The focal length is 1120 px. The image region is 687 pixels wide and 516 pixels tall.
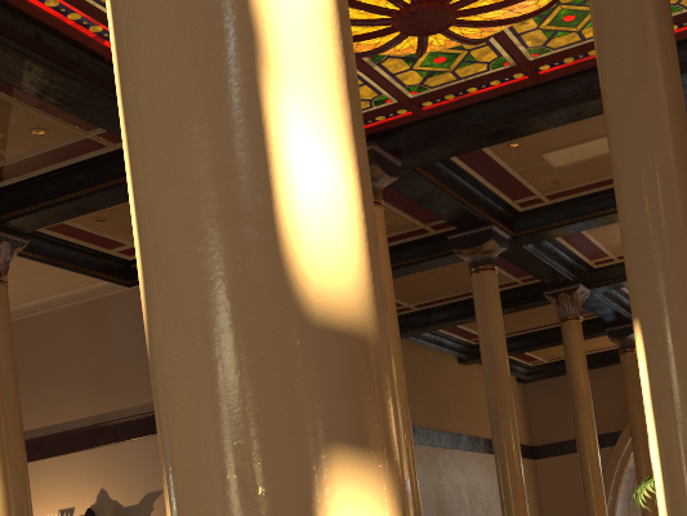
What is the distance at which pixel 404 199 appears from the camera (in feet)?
47.9

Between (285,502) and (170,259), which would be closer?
(285,502)

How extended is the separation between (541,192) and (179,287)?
13656 mm

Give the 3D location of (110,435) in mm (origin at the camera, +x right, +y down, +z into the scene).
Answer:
(-3318, 2530, 16400)

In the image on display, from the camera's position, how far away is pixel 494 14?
30.2 feet

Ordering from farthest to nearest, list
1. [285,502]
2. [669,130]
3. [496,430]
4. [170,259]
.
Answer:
[496,430]
[669,130]
[170,259]
[285,502]

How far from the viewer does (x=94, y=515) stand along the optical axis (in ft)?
52.9

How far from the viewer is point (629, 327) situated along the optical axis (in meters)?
21.9

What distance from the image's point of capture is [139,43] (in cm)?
169

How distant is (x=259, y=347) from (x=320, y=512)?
9.2 inches

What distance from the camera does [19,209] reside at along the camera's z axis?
12874 mm

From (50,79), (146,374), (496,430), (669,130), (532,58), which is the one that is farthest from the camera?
(146,374)

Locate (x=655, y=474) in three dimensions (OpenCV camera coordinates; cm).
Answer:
(133, 89, 463)

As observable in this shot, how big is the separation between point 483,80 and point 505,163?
246 centimetres

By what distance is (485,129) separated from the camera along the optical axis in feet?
39.3

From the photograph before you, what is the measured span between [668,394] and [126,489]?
41.5ft

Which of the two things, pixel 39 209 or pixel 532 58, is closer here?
pixel 532 58

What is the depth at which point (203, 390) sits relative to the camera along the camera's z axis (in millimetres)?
1529

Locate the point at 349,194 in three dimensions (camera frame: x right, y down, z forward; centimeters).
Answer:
(1, -9, 165)

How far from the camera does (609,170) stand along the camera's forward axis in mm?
14407

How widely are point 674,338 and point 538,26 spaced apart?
6400mm

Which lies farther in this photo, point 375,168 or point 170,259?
point 375,168

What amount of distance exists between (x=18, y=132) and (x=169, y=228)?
1048cm
